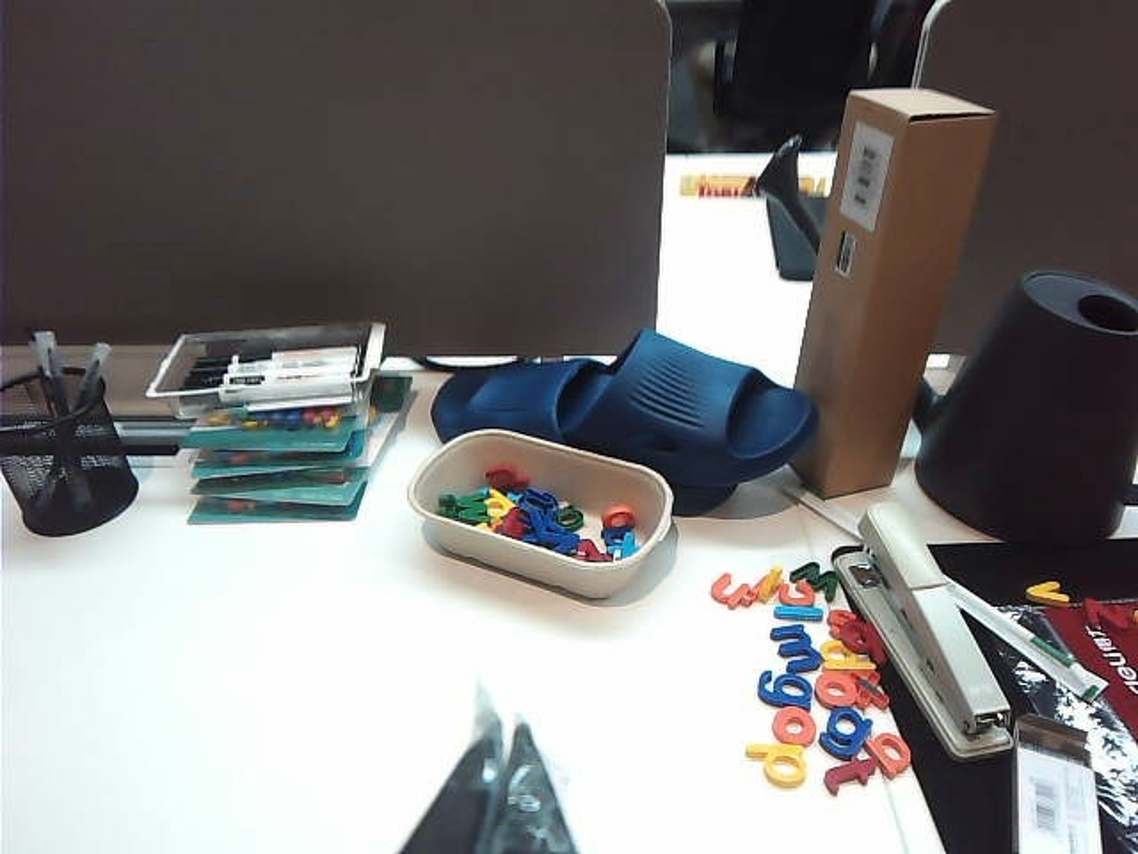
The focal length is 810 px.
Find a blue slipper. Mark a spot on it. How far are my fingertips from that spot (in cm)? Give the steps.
Where the fingertips would meet: pixel (503, 739), depth ~ 9.6 cm
Blue slipper: pixel (678, 410), depth ~ 59.4 cm
Forward = object depth - fingertip depth = 59.4 - 9.6 = 49.8 cm
Right of the fingertips ~ 8.2 cm
Down from the fingertips ~ -4.8 cm
Distance = sqrt(forward**2 + right**2 + down**2) = sqrt(49.8**2 + 8.2**2 + (-4.8)**2) = 50.7 cm
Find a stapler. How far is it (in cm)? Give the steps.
Position in the image: (891, 577)
Edges: (891, 656), (960, 615)
Apparent size = sqrt((960 - 891)**2 + (656 - 615)**2) = 80 px
Physical size ~ 5.1 cm
Distance = focal length * physical size / apparent size = 810 * 5.1 / 80 = 51.6 cm
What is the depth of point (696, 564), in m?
0.587
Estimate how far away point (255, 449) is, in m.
0.645
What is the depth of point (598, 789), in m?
0.447
